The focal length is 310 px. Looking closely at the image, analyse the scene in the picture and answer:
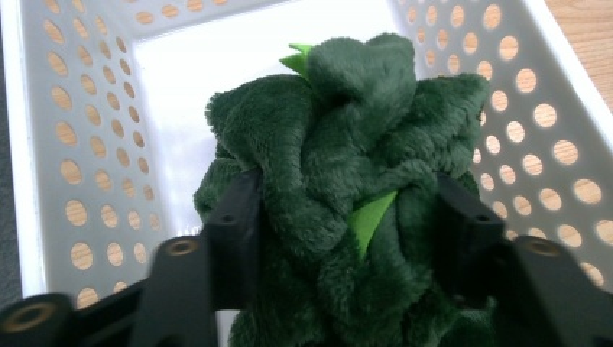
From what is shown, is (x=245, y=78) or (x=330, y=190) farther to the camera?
(x=245, y=78)

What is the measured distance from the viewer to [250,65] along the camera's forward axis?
178mm

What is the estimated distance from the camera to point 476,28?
0.412 ft

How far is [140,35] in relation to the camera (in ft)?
0.586

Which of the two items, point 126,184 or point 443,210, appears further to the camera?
point 126,184

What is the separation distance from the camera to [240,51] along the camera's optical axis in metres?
0.180

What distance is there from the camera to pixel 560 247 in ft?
0.213

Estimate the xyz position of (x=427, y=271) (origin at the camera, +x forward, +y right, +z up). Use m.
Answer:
(0.073, 0.028, -0.023)

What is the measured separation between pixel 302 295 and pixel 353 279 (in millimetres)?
13

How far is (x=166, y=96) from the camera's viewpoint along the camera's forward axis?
174mm

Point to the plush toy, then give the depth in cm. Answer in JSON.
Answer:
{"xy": [347, 145], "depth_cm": 8.6}

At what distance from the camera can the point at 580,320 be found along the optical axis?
0.048 metres

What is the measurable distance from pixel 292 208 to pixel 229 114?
1.44 inches

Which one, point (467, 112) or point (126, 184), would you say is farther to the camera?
point (126, 184)

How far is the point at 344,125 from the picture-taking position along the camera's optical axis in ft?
0.287

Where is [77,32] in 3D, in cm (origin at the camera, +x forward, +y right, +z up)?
(13.0, -9.6, 5.9)

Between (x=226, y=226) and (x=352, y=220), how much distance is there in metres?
0.033

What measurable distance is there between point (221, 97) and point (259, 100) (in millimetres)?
25
